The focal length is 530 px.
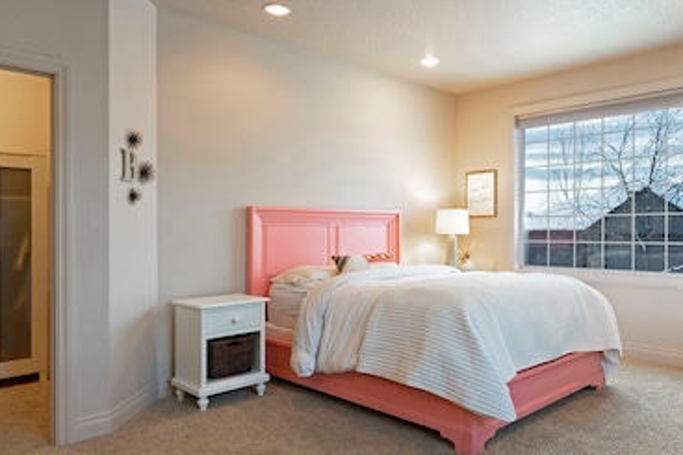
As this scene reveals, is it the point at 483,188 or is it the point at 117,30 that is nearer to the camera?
the point at 117,30

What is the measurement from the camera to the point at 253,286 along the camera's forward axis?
427 cm

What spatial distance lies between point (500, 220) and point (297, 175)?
7.39 ft

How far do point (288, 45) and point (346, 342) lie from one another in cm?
259

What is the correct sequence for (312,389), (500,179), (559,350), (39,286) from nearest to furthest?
1. (559,350)
2. (312,389)
3. (39,286)
4. (500,179)

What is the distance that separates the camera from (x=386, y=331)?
3.02m

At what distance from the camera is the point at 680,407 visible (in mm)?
3115

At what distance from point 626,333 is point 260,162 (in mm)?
3523

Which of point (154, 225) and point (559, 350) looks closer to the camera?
point (559, 350)

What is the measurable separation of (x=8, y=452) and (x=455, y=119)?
484 centimetres

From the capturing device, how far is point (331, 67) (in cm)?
482

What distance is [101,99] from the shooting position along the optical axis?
3208 mm

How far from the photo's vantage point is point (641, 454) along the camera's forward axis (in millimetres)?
2508

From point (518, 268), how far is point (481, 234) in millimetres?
562

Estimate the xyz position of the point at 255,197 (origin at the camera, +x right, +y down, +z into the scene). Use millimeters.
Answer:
(-664, -239, 4372)

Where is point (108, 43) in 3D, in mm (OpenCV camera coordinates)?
(-1314, -1060, 3248)

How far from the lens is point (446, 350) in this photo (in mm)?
2676

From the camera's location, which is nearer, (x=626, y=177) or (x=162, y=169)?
(x=162, y=169)

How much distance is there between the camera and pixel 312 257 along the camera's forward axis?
4658 millimetres

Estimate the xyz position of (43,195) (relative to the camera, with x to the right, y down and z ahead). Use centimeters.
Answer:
(-228, -25, 446)

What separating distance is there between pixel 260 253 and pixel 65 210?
1548 millimetres

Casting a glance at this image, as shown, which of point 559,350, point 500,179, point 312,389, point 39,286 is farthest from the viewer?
point 500,179

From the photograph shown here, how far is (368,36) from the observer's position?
4186 mm
